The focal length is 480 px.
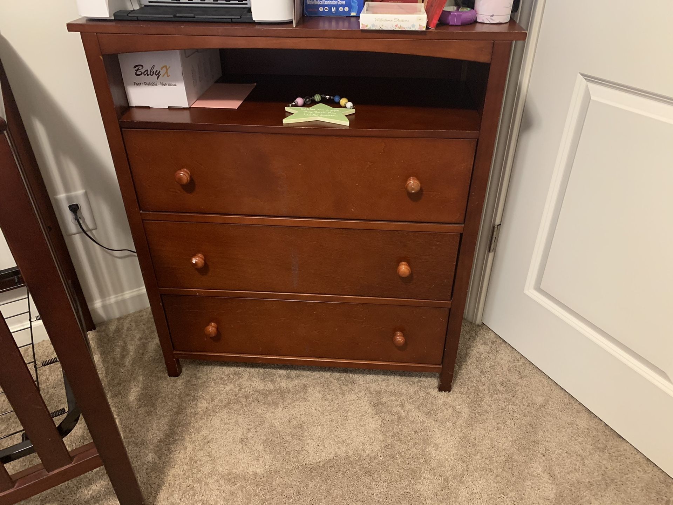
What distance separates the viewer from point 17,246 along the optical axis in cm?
67

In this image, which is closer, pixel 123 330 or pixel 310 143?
pixel 310 143

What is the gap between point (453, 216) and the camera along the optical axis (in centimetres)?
101

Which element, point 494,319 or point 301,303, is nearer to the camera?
point 301,303

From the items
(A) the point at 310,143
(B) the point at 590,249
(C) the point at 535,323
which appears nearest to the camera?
(A) the point at 310,143

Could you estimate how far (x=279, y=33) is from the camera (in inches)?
33.5

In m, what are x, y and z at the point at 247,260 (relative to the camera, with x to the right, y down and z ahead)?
(-0.21, 0.02, 1.11)

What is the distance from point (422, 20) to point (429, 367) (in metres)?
0.82

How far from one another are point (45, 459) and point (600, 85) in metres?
1.27

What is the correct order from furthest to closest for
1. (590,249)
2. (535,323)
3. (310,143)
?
(535,323) > (590,249) > (310,143)

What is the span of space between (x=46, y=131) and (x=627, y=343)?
149cm

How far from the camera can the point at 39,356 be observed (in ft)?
4.52

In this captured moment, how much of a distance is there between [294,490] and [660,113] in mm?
1064

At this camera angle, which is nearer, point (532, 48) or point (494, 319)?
point (532, 48)

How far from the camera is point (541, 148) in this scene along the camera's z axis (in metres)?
1.15

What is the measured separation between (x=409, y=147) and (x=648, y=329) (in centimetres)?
66

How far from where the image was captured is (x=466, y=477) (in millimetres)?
1086

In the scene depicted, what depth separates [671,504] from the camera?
1.04 metres

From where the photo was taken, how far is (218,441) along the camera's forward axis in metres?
1.16

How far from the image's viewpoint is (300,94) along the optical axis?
3.63 feet

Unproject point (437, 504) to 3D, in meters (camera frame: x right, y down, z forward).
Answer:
(0.22, 0.54, 1.03)

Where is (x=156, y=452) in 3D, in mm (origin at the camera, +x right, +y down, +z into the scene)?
(-422, 469, 1128)

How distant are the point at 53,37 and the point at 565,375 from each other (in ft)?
5.00
